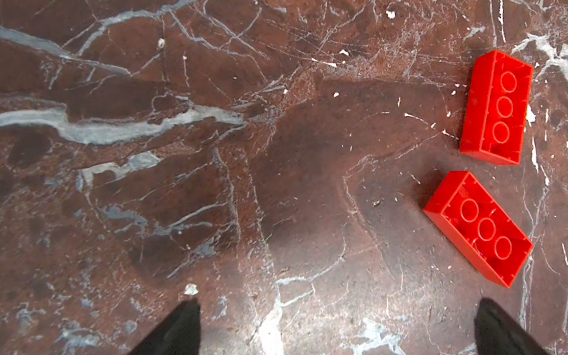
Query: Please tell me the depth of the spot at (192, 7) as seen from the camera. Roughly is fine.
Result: 18cm
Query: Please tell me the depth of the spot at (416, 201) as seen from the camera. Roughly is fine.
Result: 20cm
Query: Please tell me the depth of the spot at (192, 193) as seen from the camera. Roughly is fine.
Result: 18cm
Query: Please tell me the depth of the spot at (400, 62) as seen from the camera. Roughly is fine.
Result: 20cm
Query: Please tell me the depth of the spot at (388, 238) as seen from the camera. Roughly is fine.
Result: 20cm
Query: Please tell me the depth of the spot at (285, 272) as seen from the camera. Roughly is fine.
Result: 19cm
